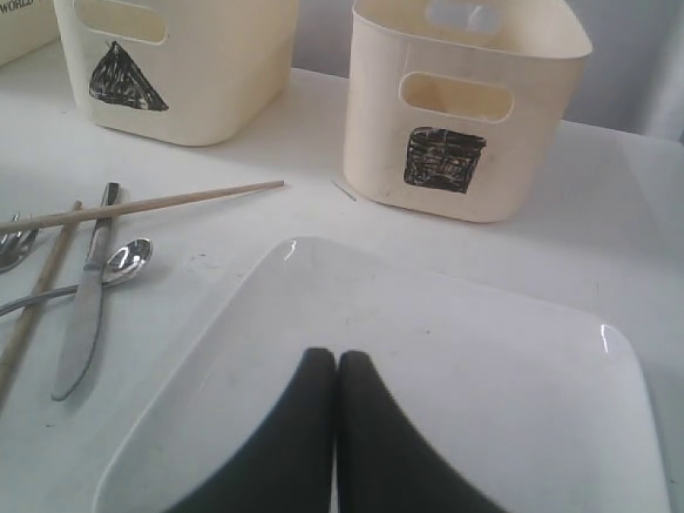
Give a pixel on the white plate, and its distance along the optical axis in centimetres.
x=492, y=364, 35 cm
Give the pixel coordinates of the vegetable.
No vegetable in view, so I can't say.
